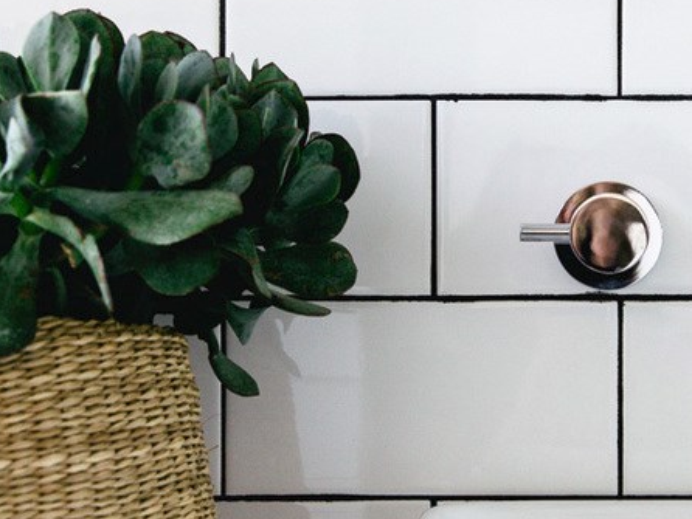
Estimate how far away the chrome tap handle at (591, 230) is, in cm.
94.4
